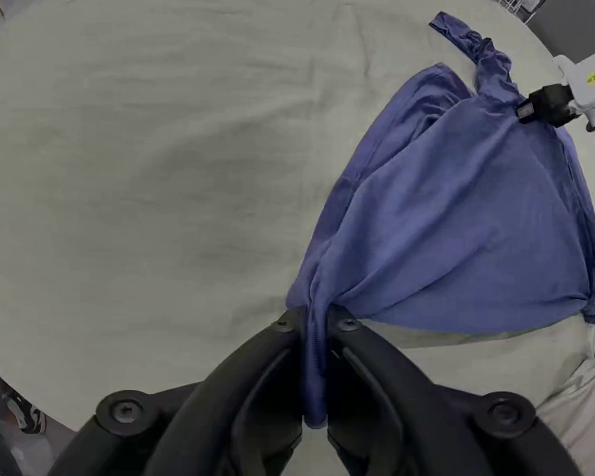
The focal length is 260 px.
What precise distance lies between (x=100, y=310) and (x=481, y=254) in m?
0.316

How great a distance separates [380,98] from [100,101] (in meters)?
0.290

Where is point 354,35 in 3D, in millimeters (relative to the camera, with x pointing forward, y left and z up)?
(255, -71, 258)

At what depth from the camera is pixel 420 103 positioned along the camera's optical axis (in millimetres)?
228

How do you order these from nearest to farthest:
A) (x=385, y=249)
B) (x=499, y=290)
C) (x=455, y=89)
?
1. (x=385, y=249)
2. (x=499, y=290)
3. (x=455, y=89)

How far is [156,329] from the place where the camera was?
152 mm

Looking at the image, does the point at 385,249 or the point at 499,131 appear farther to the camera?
the point at 499,131

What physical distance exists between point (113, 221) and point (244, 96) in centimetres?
15.3

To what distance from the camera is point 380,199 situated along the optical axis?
0.618 feet

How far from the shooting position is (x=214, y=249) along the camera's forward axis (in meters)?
0.171

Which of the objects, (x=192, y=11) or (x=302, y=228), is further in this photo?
(x=192, y=11)

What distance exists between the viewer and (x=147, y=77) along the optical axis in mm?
195

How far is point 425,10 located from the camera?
12.98 inches

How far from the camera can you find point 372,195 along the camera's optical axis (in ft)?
0.613

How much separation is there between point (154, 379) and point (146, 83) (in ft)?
0.834

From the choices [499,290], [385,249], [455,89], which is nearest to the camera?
[385,249]

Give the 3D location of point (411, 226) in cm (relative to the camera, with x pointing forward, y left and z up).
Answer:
(17.6, -8.3, 0.6)

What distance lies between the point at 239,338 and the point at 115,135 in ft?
0.635

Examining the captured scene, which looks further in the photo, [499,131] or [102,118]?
[499,131]

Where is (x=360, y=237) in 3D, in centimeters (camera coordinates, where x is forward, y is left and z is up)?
(15.2, -3.8, 0.0)

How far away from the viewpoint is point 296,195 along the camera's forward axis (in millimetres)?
189

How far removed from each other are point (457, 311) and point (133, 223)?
264 millimetres

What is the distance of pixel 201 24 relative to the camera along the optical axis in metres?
0.224
